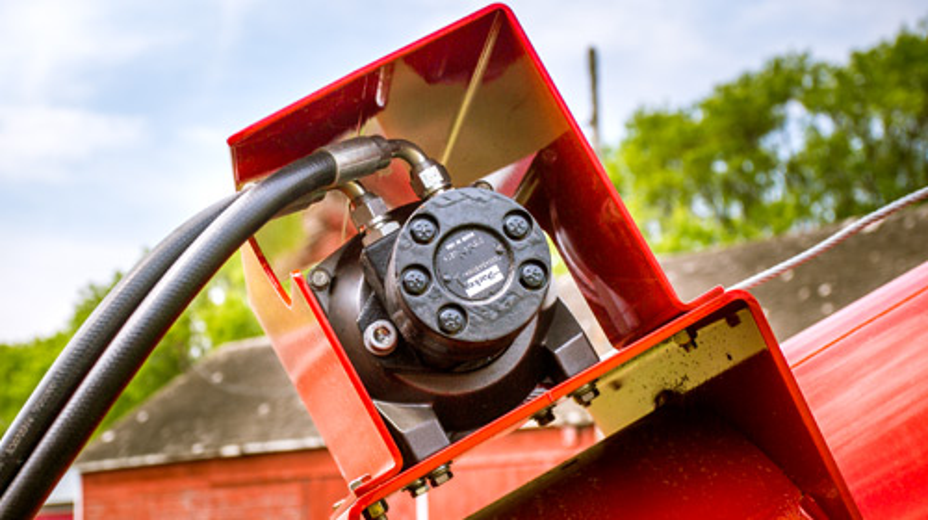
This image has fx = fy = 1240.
Let me know whether the black metal housing located at (466,355) exceeds 24 cm in width. Format: JSON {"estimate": false}
Guess how far the black metal housing located at (466,355) is from the lens. (in cm) No need to be exact. Format: JSON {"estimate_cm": 74}
